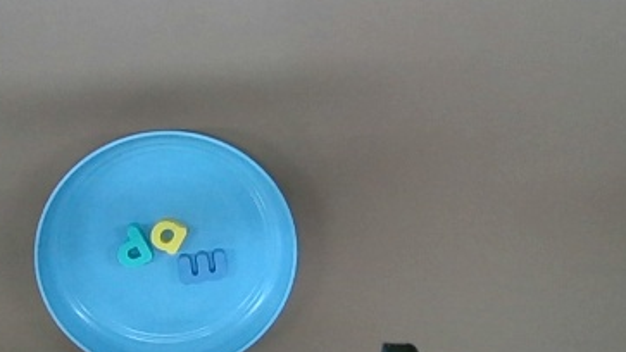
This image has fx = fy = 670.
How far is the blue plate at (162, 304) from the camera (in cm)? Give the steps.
Physical size ≈ 19.7 cm
Edge pixels: (35, 253), (295, 253)
Apparent size = 295 − 35 = 260 px
Depth = focal length × physical size / apparent size = 670 × 19.7 / 260 = 50.8 cm
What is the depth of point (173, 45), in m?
0.499
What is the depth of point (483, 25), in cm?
51.5
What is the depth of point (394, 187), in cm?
53.5
